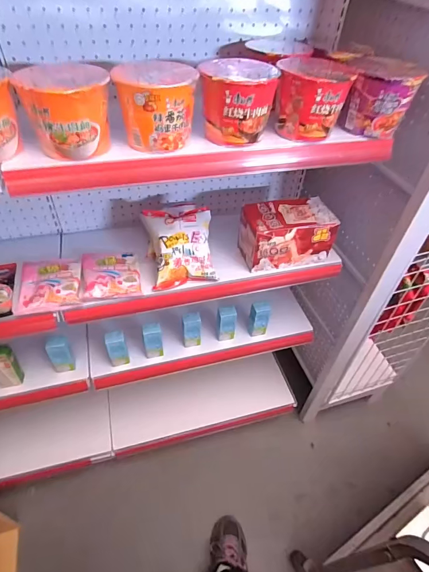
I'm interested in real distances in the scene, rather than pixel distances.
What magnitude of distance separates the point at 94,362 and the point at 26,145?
0.621 m

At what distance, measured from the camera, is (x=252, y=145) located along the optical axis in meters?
0.615

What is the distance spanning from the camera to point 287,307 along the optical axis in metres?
1.177

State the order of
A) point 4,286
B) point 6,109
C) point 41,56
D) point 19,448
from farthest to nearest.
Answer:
point 19,448 > point 4,286 > point 41,56 > point 6,109

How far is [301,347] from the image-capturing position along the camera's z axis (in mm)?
1424

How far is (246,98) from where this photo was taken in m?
0.541

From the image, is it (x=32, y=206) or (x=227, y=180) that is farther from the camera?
(x=227, y=180)

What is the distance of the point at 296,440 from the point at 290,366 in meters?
0.293

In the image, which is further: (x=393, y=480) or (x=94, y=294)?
(x=393, y=480)

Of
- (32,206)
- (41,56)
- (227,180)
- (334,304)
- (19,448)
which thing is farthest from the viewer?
(19,448)

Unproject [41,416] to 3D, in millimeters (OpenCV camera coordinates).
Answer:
(-664, 499, 1344)

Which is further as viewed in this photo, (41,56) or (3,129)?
(41,56)

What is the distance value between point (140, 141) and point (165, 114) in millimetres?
62

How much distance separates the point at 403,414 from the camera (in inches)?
55.85

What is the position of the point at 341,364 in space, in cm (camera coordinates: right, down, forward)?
(41.6, 25.8, 114.9)

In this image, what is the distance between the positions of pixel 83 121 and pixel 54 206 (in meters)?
0.439

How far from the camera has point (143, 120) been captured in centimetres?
53.4

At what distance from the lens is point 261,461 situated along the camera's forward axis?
1438mm

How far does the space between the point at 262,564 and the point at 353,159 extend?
141.2 cm

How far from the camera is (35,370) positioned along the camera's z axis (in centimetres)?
97.3

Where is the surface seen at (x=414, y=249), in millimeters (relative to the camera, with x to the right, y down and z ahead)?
(443, -81, 778)

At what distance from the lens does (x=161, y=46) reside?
2.348ft

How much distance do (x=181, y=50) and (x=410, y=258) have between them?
672 mm
